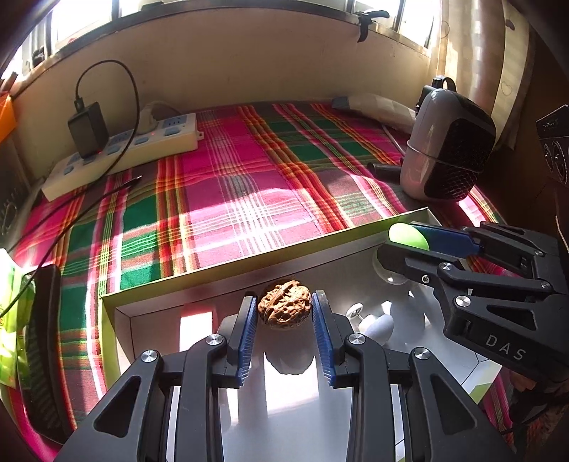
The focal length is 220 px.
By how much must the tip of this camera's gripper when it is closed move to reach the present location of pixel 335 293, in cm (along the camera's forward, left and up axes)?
(1.0, -3.4, 0.0)

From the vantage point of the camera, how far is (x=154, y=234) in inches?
6.15

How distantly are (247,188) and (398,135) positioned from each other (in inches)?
12.05

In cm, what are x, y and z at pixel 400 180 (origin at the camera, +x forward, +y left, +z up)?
(21.2, -12.8, 6.8)

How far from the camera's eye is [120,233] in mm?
154

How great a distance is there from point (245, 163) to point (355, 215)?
0.126 meters

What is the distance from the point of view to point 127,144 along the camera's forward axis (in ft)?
0.617

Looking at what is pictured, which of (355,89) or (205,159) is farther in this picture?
(355,89)

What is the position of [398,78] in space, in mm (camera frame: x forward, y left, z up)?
(366, -275, 393)

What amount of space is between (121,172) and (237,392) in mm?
264

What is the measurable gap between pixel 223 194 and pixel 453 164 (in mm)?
228

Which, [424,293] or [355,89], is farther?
[355,89]

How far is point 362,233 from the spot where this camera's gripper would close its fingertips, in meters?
0.067

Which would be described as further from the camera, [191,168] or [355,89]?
[355,89]

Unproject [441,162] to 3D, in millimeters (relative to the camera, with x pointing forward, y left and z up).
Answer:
(161, -151, 76)

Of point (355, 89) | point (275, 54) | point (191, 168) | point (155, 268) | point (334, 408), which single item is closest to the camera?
point (334, 408)

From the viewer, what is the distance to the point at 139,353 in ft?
0.333

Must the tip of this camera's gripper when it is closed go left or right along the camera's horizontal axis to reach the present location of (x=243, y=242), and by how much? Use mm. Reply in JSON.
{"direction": "left", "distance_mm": 30}

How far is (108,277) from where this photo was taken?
0.129 metres

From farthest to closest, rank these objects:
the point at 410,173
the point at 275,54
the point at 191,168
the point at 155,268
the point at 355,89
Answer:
1. the point at 355,89
2. the point at 275,54
3. the point at 191,168
4. the point at 410,173
5. the point at 155,268

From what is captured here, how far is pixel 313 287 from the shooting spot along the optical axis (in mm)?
142

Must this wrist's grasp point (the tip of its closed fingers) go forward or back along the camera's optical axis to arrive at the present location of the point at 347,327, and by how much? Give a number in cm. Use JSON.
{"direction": "back", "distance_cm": 4.4}

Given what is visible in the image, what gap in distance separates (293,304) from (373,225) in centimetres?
7.6

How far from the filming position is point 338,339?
3.05 inches

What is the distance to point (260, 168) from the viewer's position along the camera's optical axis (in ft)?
0.722

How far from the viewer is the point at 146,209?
0.561ft

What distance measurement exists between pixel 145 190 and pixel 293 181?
0.151m
